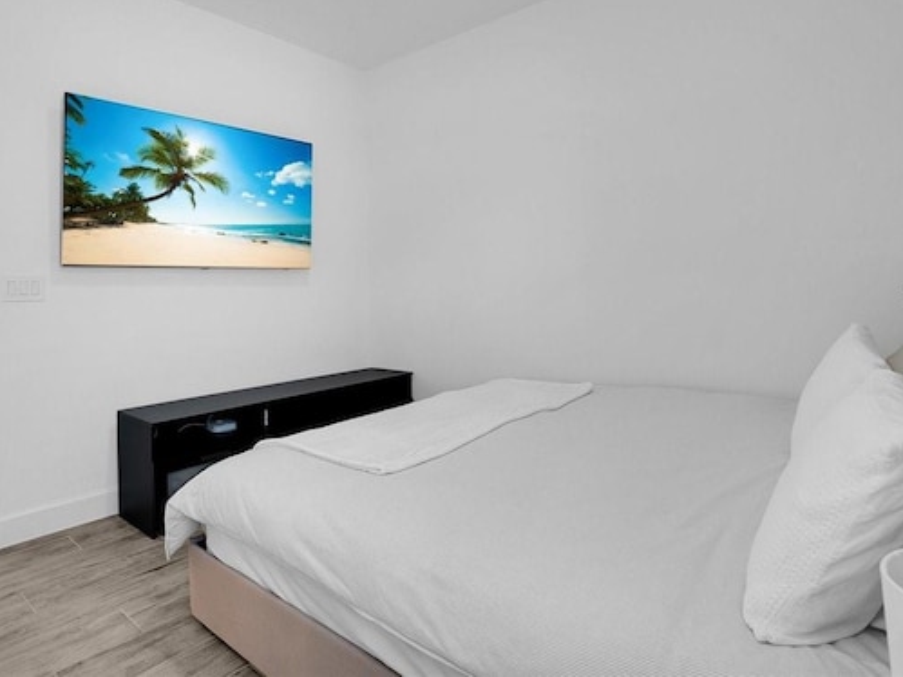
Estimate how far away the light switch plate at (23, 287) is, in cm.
252.7
